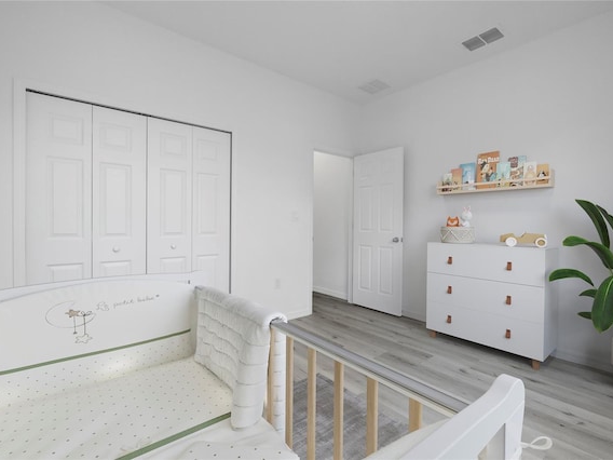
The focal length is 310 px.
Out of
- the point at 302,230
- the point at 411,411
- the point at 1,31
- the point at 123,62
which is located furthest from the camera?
the point at 302,230

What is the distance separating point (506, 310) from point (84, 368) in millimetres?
2804

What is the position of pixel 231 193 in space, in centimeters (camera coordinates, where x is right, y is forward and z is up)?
(-74, 305, 36)

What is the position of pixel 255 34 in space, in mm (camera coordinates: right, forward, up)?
(-445, 2704, 1721)

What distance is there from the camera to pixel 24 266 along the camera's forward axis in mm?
2107

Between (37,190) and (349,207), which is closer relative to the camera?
(37,190)

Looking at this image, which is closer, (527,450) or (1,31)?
(527,450)

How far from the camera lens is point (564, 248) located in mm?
2496

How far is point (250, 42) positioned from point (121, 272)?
231cm

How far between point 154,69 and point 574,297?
13.0 feet

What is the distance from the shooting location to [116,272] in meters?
2.45

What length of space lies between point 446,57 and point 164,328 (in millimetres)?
3331

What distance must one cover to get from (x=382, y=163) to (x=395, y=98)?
2.69 ft

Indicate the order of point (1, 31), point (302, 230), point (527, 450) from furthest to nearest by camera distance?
point (302, 230), point (1, 31), point (527, 450)

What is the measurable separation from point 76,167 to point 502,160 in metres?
3.59

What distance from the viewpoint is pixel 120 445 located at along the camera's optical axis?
959 millimetres

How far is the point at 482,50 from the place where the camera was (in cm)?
282

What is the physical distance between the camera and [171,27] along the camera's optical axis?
2.66 meters

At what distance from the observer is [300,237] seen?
11.9 feet

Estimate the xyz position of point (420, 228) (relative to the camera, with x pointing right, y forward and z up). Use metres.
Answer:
(1.31, 3.47, 0.02)

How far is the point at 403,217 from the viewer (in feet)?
11.9

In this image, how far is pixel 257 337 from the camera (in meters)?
1.09

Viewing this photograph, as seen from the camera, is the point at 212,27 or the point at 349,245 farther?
the point at 349,245
